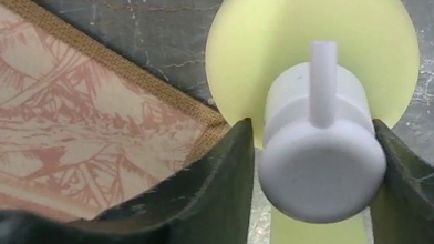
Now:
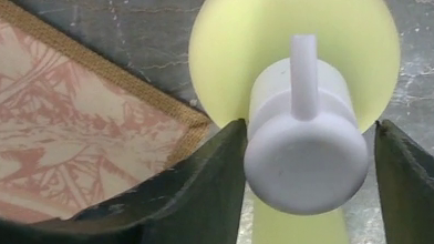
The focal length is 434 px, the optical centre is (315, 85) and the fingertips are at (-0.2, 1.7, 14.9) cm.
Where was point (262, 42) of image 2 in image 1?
[280, 45]
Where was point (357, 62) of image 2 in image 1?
[375, 67]
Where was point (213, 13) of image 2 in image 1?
[231, 16]
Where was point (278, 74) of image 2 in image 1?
[295, 79]
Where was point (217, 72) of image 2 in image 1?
[234, 75]
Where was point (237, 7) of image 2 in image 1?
[255, 10]
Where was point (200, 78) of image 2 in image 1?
[217, 80]
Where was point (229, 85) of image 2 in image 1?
[246, 88]
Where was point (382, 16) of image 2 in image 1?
[401, 18]
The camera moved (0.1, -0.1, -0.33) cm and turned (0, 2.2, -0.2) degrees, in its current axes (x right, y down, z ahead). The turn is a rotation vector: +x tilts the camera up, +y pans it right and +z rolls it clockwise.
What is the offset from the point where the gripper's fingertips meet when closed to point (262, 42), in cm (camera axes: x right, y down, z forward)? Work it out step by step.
In image 1: (280, 45)
Lens distortion: small
With the camera's turn undone = (280, 45) rotated by (0, -2.2, 0.2) degrees = (263, 45)
Disparity in y = 45 − 42 = 3 px, too small to triangulate
Estimated depth ≈ 14.8 cm
Right of the camera = (x − centre x) × depth ÷ focal length = (262 − 315) × 14.8 ÷ 434 = -1.8 cm
Down from the camera = (y − centre y) × depth ÷ focal length = (42 − 85) × 14.8 ÷ 434 = -1.5 cm
Offset = (right, down, depth) − fingertips = (-1.8, -1.5, 14.8) − (-0.2, 1.7, 14.9) = (-1.6, -3.2, -0.1) cm
Is that point where the fingertips would close? no
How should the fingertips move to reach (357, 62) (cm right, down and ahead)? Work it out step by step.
In image 1: (375, 67)
Lens distortion: small
With the camera's turn undone = (375, 67) rotated by (0, -2.2, 0.2) degrees = (358, 67)
Disparity in y = 67 − 62 = 5 px, too small to triangulate
Estimated depth ≈ 15.3 cm
Right of the camera = (x − centre x) × depth ÷ focal length = (357 − 315) × 15.3 ÷ 434 = 1.5 cm
Down from the camera = (y − centre y) × depth ÷ focal length = (62 − 85) × 15.3 ÷ 434 = -0.8 cm
Offset = (right, down, depth) − fingertips = (1.5, -0.8, 15.3) − (-0.2, 1.7, 14.9) = (1.7, -2.5, 0.4) cm
Is that point where the fingertips would close? no
